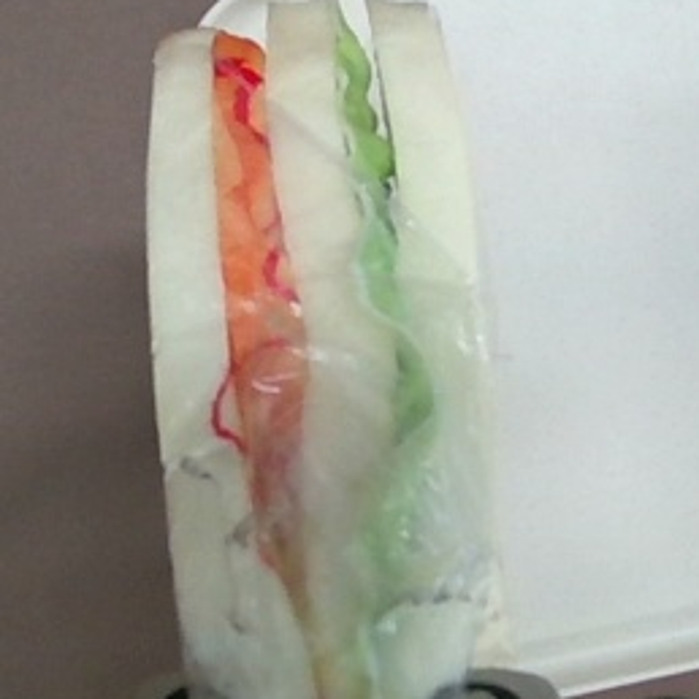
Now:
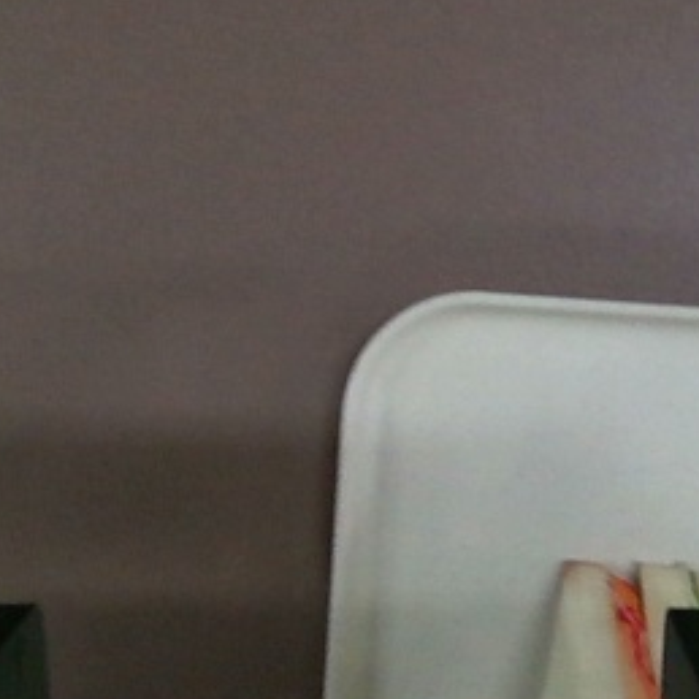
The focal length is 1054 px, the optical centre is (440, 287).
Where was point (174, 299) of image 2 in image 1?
[31, 58]
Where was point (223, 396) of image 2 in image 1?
[94, 124]
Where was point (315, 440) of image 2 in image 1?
hidden
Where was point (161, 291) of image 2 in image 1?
[18, 55]
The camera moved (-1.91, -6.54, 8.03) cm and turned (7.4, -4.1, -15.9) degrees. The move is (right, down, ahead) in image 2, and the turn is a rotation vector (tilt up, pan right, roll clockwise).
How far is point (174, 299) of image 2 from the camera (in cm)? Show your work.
In image 1: (31, 58)
Lens distortion: small
Corrected for the turn = (31, 58) rotated by (-7.4, 4.1, 15.9) degrees = (179, 112)
Shift in y = 112 - 299 = -187 px
Pixels from centre = 112 - 287 = -175 px
Depth = (focal length * move down - pixels from centre * move ahead) / shift = (1054 * (-6.54) - (-175) * 8.03) / (-187) = (-6893.16 - (-1405.25)) / (-187) = -5487.91 / (-187) = 29.3 cm
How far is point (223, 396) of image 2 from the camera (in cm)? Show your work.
In image 1: (94, 124)
Lens distortion: small
Corrected for the turn = (94, 124) rotated by (-7.4, 4.1, 15.9) degrees = (217, 187)
Shift in y = 187 - 396 = -209 px
Pixels from centre = 187 - 287 = -100 px
Depth = (focal length * move down - pixels from centre * move ahead) / shift = (1054 * (-6.54) - (-100) * 8.03) / (-209) = (-6893.16 - (-803)) / (-209) = -6090.16 / (-209) = 29.1 cm
